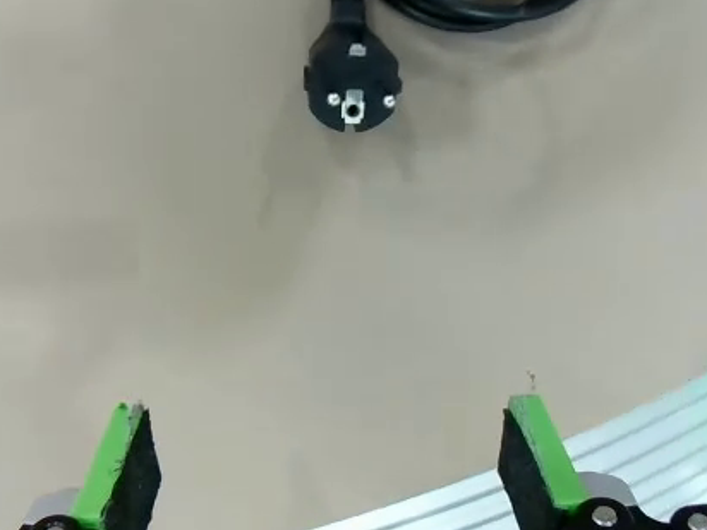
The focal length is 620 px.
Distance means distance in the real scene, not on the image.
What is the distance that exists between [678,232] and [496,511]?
310 millimetres

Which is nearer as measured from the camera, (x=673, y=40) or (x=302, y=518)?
(x=673, y=40)

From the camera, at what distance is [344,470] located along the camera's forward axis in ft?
0.970

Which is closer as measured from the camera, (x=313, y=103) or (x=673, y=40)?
(x=313, y=103)

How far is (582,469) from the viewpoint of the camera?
1.626ft

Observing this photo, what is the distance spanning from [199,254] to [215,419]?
79 millimetres

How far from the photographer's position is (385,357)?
28.3cm

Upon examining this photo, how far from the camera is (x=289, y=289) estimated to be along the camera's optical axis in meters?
0.268

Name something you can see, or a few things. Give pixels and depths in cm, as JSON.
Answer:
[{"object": "plug", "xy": [352, 98], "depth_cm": 21.7}]

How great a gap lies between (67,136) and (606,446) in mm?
473

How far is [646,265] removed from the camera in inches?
11.45

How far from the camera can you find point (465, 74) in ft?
0.840

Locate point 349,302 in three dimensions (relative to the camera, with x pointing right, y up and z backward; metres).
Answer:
(-0.002, -0.017, -0.274)

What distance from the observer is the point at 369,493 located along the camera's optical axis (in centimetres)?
30.1

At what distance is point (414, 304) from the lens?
27.8cm

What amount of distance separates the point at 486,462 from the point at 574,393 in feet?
0.188

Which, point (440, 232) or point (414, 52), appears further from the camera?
point (440, 232)

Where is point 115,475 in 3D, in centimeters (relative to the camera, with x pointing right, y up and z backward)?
(-4.7, -4.2, -11.2)
